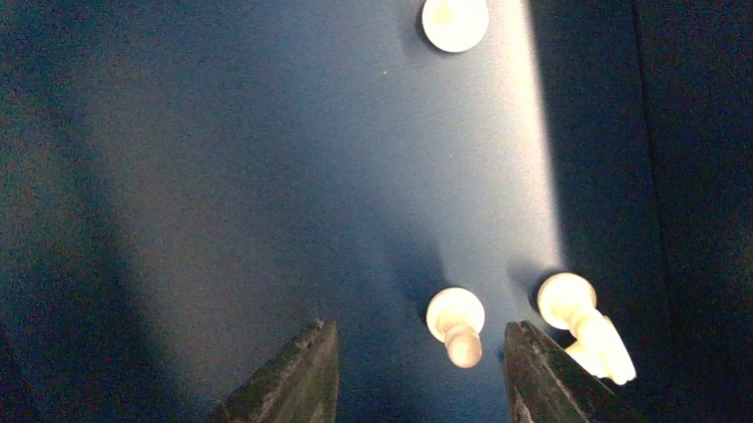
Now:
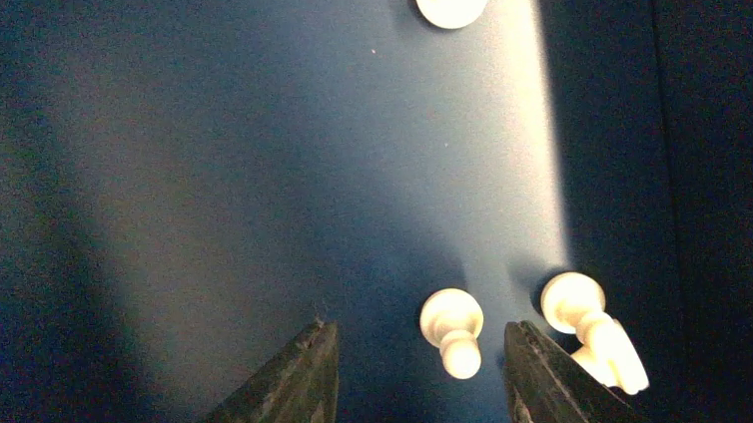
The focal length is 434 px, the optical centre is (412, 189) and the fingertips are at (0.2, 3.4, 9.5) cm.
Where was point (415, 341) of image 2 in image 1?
[419, 337]
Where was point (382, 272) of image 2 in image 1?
[384, 273]
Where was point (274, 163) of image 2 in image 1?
[282, 172]
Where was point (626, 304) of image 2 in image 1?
[615, 301]
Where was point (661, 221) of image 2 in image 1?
[647, 223]
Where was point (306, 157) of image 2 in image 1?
[314, 166]
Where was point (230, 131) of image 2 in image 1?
[241, 138]
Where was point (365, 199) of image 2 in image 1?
[370, 204]
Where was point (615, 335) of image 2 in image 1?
[605, 329]
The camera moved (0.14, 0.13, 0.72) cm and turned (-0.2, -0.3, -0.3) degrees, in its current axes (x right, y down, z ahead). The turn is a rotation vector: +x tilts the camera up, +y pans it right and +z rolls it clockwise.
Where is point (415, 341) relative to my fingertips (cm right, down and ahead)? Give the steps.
Same point in image 1: (419, 337)
Lens distortion: small
Without the rotation = (419, 337) rotated by (0.2, 0.3, 0.3) degrees = (420, 335)
Parallax in y = 335 − 341 = -6 px, too small to triangulate
Depth by eye ≈ 11.3 cm
Right of the camera = (x − centre x) × depth / focal length = (415 − 412) × 11.3 / 434 = 0.1 cm
Down from the camera = (y − centre y) × depth / focal length = (341 − 189) × 11.3 / 434 = 4.0 cm
From the fingertips = (right, down, depth) − fingertips = (0.1, 4.0, 11.3) − (0.2, 3.4, 9.5) = (-0.1, 0.6, 1.8) cm
Would the fingertips close on that exact spot? maybe
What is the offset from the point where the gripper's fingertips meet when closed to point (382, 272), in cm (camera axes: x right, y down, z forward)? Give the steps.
Same point in image 1: (384, 273)
Lens distortion: small
Without the rotation = (384, 273) rotated by (0.2, 0.3, 0.3) degrees = (386, 271)
Parallax in x = 386 − 382 = 4 px, too small to triangulate
Depth by eye ≈ 10.9 cm
Right of the camera = (x − centre x) × depth / focal length = (382 − 412) × 10.9 / 434 = -0.8 cm
Down from the camera = (y − centre y) × depth / focal length = (272 − 189) × 10.9 / 434 = 2.1 cm
From the fingertips = (right, down, depth) − fingertips = (-0.8, 2.1, 10.9) − (0.2, 3.4, 9.5) = (-1.0, -1.3, 1.4) cm
Would the fingertips close on that exact spot? no
